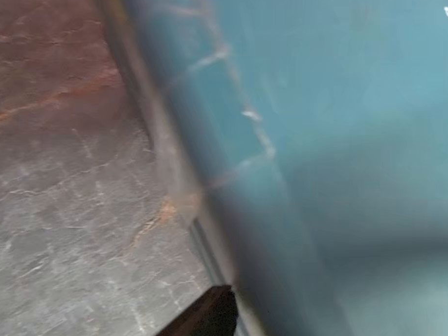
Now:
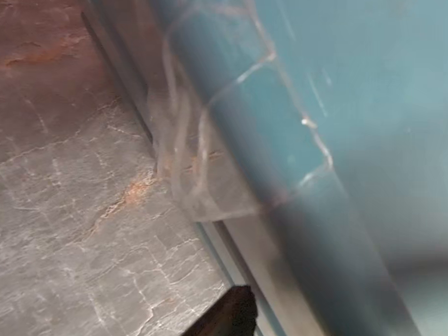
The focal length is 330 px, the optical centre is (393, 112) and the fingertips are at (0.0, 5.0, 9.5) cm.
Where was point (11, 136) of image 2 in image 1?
[60, 161]
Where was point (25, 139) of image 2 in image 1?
[72, 164]
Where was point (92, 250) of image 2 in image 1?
[132, 264]
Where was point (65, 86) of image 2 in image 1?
[105, 114]
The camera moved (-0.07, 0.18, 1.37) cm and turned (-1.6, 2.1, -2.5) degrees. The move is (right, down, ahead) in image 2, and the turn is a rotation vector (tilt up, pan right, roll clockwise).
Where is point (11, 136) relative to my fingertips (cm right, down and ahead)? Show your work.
Match in image 1: (60, 161)
Lens distortion: small
With the camera's turn undone = (60, 161) rotated by (1.6, -2.1, 2.5) degrees = (34, 138)
Disparity in x = 34 - 11 = 23 px
Pixels from centre = 34 - 393 = -359 px
Depth = (focal length * move right - pixels from centre * move ahead) / disparity = (330 * (-0.07) - (-359) * 1.37) / 23 = (-23.1 - (-491.83)) / 23 = 468.73 / 23 = 20.4 cm
Right of the camera: about -23.8 cm
Down from the camera: about 1.4 cm
From the fingertips = (right, down, depth) - fingertips = (-23.8, 1.4, 20.4) - (0.0, 5.0, 9.5) = (-23.8, -3.6, 10.9) cm
Between the fingers? no
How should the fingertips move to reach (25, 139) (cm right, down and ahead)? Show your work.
Match in image 1: (72, 164)
Lens distortion: small
With the camera's turn undone = (72, 164) rotated by (1.6, -2.1, 2.5) degrees = (47, 142)
Disparity in x = 47 - 25 = 22 px
Pixels from centre = 47 - 393 = -346 px
Depth = (focal length * move right - pixels from centre * move ahead) / disparity = (330 * (-0.07) - (-346) * 1.37) / 22 = (-23.1 - (-474.02)) / 22 = 450.92 / 22 = 20.5 cm
Right of the camera: about -23.0 cm
Down from the camera: about 1.6 cm
From the fingertips = (right, down, depth) - fingertips = (-23.0, 1.6, 20.5) - (0.0, 5.0, 9.5) = (-23.0, -3.4, 11.0) cm
Between the fingers? no
